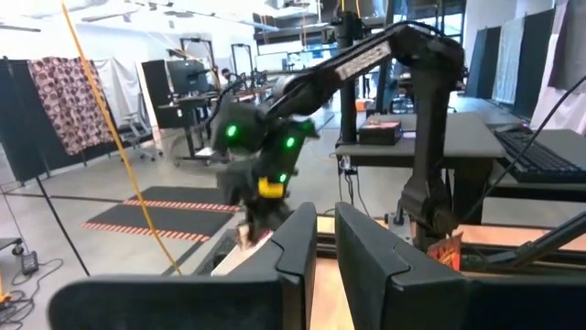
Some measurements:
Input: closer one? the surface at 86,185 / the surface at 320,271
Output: the surface at 320,271
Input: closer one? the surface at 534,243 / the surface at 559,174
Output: the surface at 534,243
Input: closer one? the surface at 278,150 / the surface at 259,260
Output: the surface at 259,260
